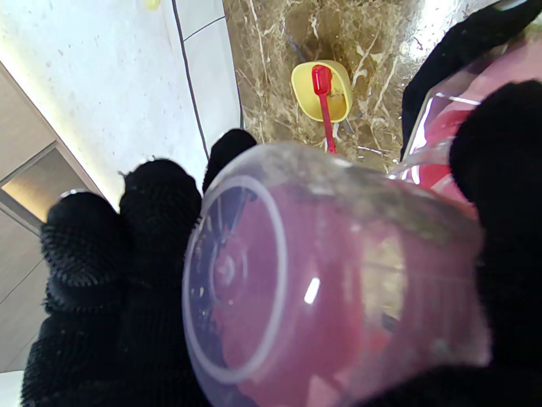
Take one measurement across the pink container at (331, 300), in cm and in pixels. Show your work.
Physical size ~ 6.5 cm
Edge pixels: (183, 282), (473, 266)
Size in pixels = sqrt((473 - 183)**2 + (282 - 266)**2) = 290 px
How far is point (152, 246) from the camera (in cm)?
8.5
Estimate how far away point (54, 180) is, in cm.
58.8
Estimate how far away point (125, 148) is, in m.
0.66
